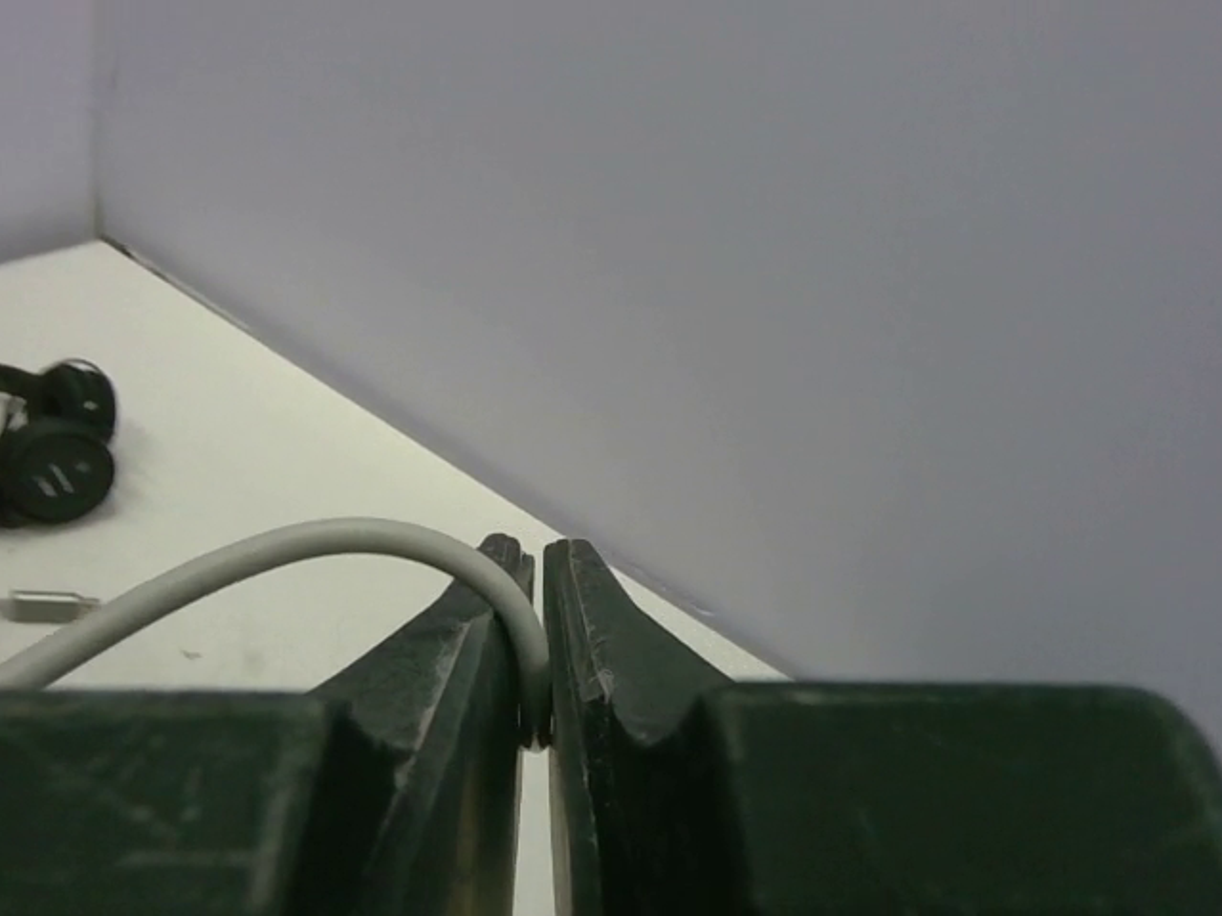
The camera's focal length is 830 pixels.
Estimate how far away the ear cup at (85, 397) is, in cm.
53.6
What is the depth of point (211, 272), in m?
0.797
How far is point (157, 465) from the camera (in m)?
0.621
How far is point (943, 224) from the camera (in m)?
0.462
